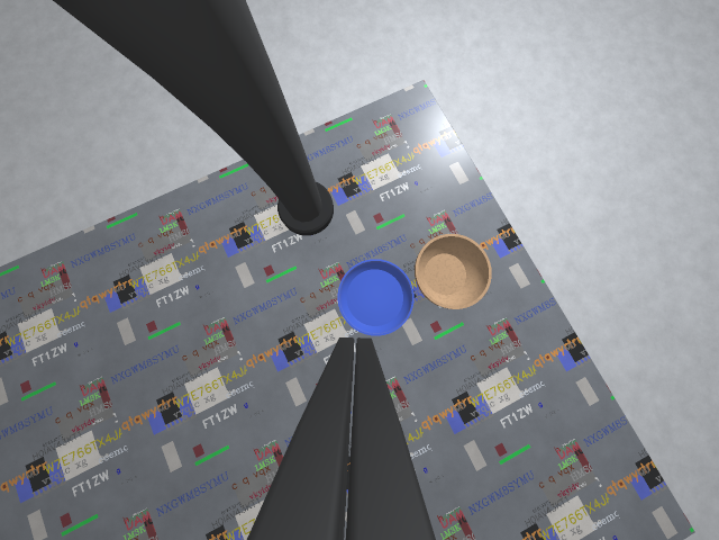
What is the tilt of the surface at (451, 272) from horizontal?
roughly 0 deg

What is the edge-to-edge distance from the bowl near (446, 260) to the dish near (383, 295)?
roughly 0.8 centimetres

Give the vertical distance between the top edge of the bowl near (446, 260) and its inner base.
roughly 3.8 centimetres

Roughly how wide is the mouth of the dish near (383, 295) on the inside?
roughly 11.1 centimetres

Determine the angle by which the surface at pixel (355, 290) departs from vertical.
roughly 90 deg

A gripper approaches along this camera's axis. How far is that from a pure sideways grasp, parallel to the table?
roughly 81 deg

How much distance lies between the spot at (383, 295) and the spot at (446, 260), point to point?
roughly 11.7 centimetres

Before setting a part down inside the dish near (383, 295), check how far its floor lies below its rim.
roughly 2.0 centimetres

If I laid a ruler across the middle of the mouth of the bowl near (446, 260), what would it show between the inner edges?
roughly 10.4 centimetres

